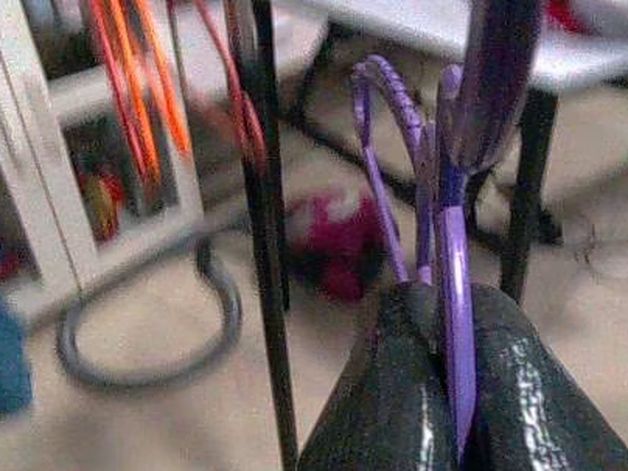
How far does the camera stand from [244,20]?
0.492 m

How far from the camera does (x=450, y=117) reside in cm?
6.4

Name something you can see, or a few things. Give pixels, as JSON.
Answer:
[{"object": "purple hanger", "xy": [457, 241]}]

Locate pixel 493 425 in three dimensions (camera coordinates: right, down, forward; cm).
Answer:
(1.8, 1.9, 6.2)

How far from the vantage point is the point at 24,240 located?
1.210 metres

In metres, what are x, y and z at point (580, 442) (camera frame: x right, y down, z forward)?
(0.026, 0.020, 0.059)

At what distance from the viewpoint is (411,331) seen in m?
0.073

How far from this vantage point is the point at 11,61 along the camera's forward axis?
1.055m

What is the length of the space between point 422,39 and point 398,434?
2.352 ft

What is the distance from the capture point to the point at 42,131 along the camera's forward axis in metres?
1.133

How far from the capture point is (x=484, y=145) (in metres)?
0.063

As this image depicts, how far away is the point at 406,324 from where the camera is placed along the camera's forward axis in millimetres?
75
